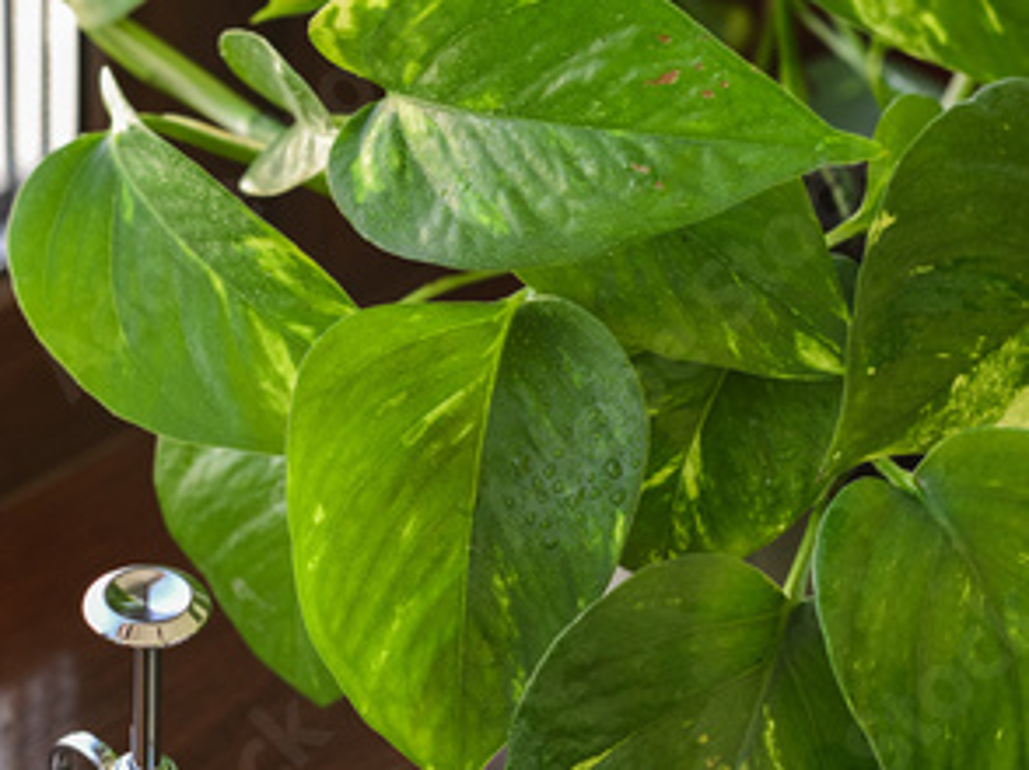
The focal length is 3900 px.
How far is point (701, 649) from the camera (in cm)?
68.6
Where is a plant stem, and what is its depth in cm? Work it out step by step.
Location: (187, 82)
Edges: (92, 29), (271, 138)
Apparent size = √((271 - 92)² + (138 - 29)²) = 210 px
Actual size ≈ 4.5 cm
Distance from the camera = focal length · actual size / apparent size = 3900 · 4.5 / 210 = 83.6 cm
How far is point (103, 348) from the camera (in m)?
0.696
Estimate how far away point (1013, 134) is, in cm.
66.7
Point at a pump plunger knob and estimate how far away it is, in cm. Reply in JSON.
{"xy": [148, 635], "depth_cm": 68.9}
